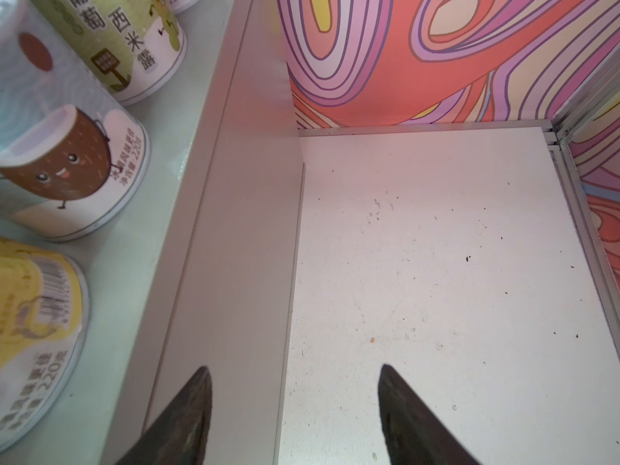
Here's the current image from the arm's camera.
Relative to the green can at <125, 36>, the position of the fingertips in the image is lower.
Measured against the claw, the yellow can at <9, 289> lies left.
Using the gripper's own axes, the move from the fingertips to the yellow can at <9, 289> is 89 millimeters left, 35 millimeters up and 6 millimeters forward.
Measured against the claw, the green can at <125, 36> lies left.
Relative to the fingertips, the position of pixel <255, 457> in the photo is lower.
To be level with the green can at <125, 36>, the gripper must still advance 96 millimeters.
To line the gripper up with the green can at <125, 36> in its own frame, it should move 80 millimeters left and 111 millimeters up.
